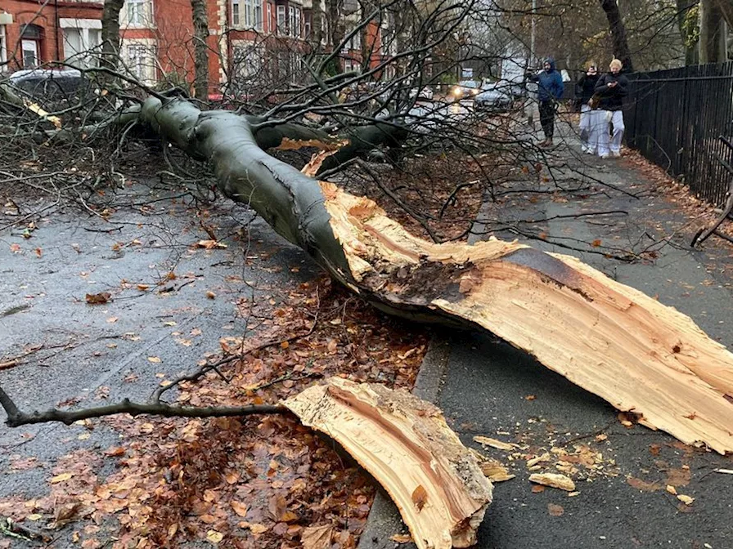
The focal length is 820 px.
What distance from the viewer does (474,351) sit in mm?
4923

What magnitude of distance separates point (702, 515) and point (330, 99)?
7.45m

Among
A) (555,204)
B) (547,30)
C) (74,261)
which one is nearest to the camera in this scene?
(74,261)

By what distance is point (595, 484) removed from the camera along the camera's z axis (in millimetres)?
3333

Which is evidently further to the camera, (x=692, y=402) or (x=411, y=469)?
(x=692, y=402)

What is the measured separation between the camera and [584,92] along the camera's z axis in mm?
15757

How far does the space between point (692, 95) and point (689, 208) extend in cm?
245

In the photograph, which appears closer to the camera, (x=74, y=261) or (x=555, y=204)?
(x=74, y=261)

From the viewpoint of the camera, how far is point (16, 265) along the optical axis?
725 centimetres

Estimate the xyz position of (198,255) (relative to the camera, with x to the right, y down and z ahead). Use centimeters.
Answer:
(-161, -18, 779)

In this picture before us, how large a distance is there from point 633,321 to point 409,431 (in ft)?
4.79

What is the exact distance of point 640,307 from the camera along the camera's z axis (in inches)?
164

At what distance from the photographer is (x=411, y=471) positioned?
3181 millimetres

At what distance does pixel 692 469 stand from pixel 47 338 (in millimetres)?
3905

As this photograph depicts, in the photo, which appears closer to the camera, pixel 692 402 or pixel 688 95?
pixel 692 402

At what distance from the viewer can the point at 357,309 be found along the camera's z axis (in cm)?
581

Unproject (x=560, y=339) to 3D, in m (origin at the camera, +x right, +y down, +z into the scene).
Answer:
(1.00, 0.34, 4.24)

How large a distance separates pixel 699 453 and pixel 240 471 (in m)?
2.00

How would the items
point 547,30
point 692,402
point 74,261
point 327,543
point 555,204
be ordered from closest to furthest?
point 327,543, point 692,402, point 74,261, point 555,204, point 547,30

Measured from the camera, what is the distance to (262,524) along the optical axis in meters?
3.19

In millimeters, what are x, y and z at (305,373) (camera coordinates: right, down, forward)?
(-352, 574, 4704)

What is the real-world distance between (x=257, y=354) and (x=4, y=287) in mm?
2680

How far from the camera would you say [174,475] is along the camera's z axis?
3466 mm
